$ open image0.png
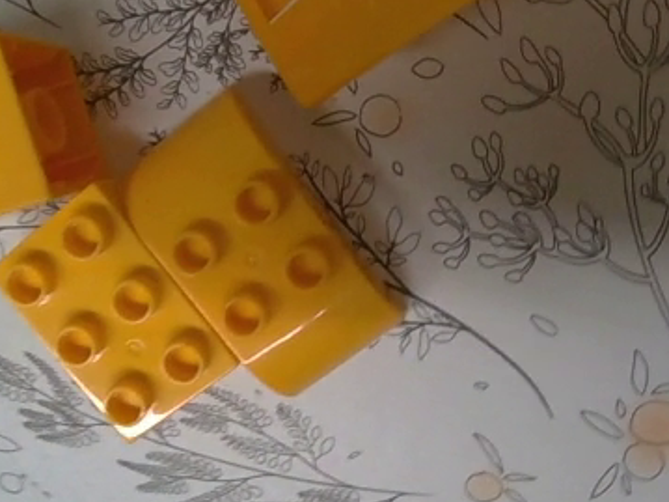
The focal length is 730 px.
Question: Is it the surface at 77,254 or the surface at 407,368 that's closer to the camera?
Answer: The surface at 77,254

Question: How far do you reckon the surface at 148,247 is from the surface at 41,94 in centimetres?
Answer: Approximately 3.6 cm

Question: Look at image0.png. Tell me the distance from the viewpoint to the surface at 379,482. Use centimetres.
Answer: Approximately 17.3 cm

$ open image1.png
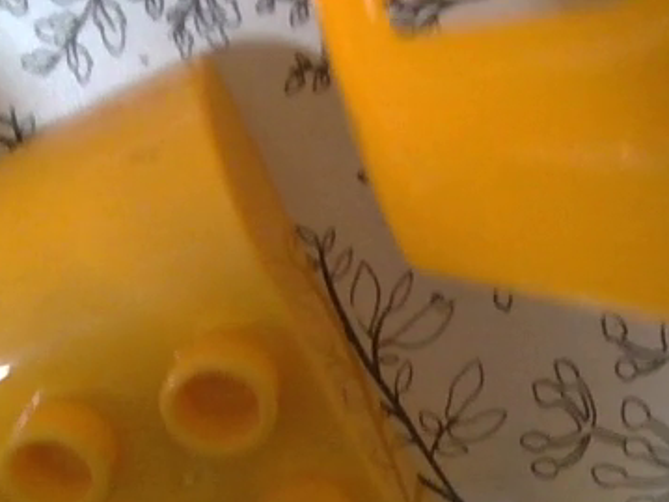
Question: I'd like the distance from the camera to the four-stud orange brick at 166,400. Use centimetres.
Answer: Approximately 5.8 cm

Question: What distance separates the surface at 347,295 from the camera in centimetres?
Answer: Approximately 7.9 cm

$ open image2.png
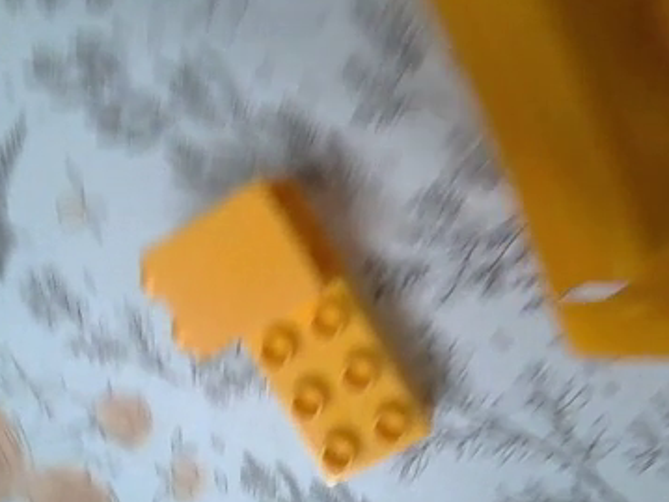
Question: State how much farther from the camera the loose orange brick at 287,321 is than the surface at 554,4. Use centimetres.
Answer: Approximately 2.8 cm

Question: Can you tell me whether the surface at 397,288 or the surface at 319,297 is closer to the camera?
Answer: The surface at 319,297

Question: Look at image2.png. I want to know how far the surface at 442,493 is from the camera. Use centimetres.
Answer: Approximately 21.1 cm

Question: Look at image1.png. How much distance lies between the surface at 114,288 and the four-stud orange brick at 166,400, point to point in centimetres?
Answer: Approximately 1.0 cm

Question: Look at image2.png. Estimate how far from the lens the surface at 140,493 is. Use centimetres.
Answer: Approximately 22.8 cm

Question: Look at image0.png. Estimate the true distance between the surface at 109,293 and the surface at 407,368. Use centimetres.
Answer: Approximately 6.8 cm

